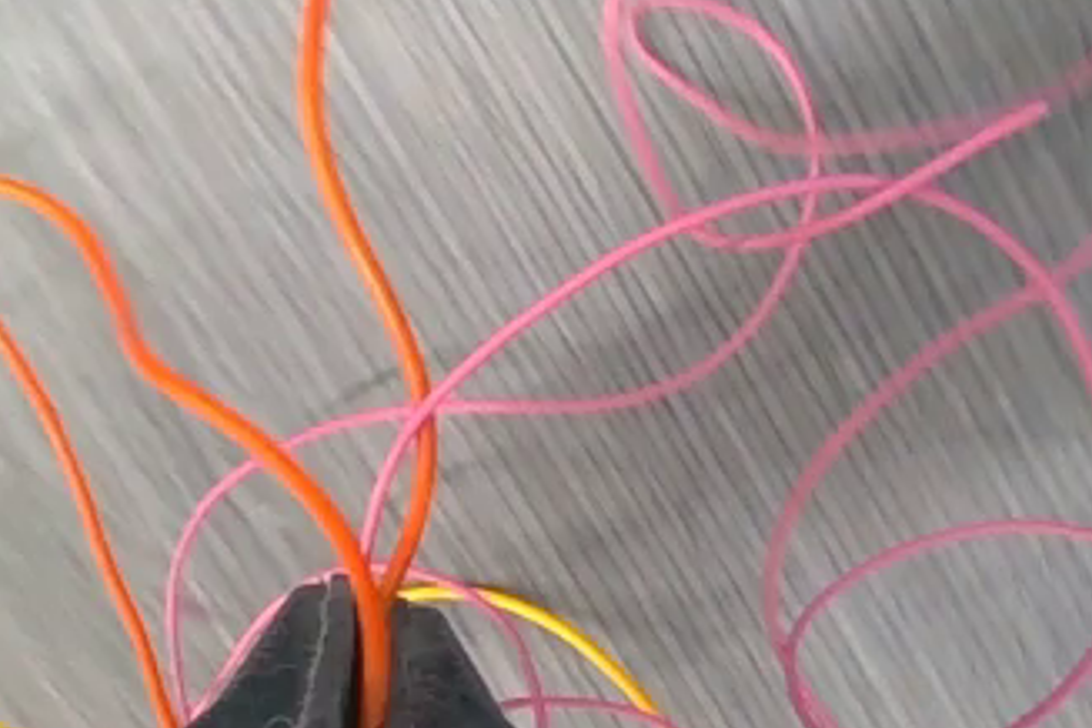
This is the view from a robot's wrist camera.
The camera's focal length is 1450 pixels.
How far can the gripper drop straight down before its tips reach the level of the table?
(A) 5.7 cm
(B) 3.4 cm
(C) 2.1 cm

A

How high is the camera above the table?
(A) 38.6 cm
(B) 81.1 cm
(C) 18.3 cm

C

